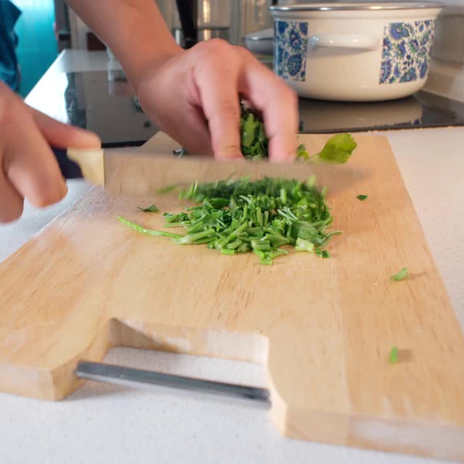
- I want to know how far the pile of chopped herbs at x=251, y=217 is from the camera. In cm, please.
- 42.7 cm
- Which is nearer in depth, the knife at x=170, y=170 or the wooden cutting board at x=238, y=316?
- The wooden cutting board
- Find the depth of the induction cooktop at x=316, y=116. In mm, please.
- 679 mm
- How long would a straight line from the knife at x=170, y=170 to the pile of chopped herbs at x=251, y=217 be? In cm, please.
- 5.6 cm
